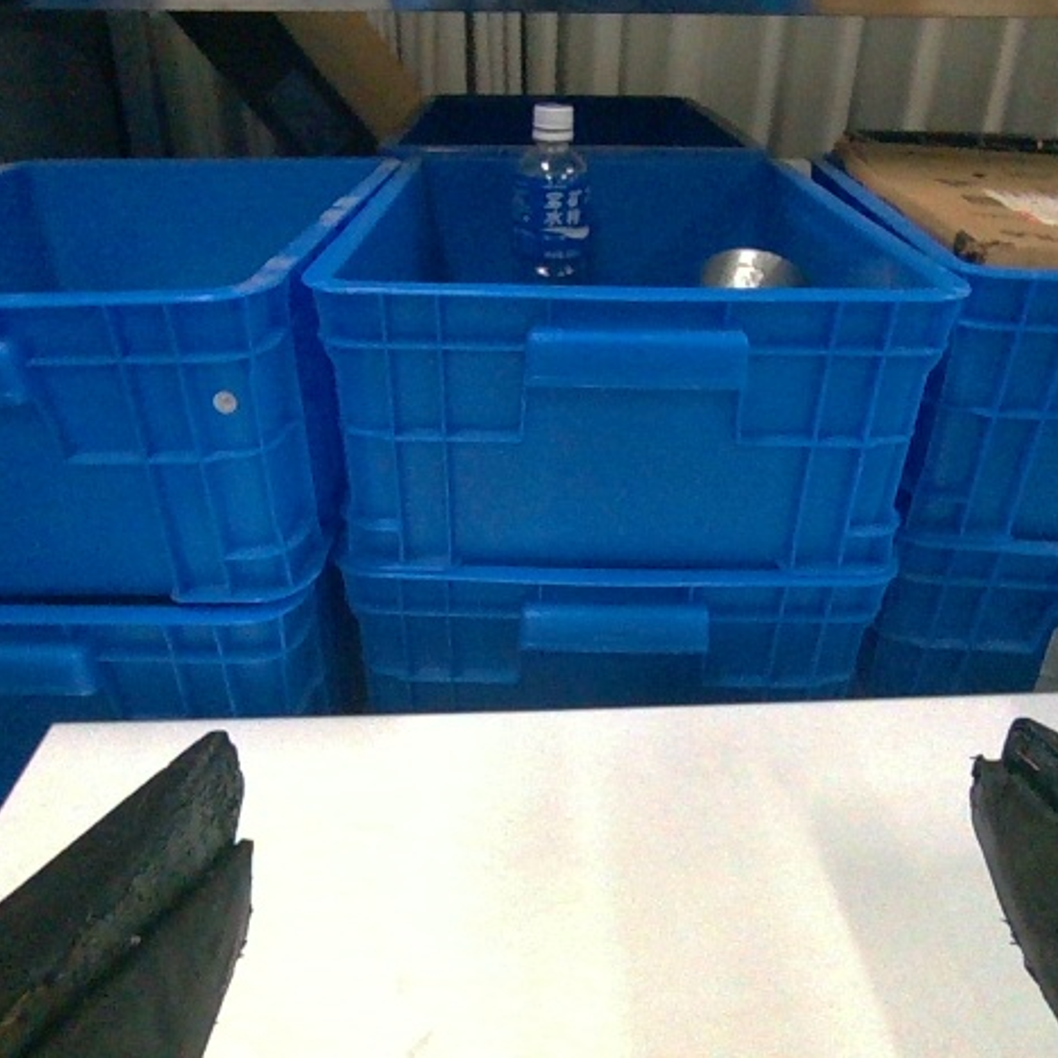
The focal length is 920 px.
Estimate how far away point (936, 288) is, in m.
0.43
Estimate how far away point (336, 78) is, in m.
1.19
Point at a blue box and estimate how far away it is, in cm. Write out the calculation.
Location: (640, 417)
Endpoints: (331, 360), (936, 360)
Apparent span = 936 − 331 = 605 px
Actual span ≈ 29.3 cm
Depth = focal length × actual span ÷ apparent span = 920 × 29.3 ÷ 605 = 44.6 cm
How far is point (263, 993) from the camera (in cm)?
34.6
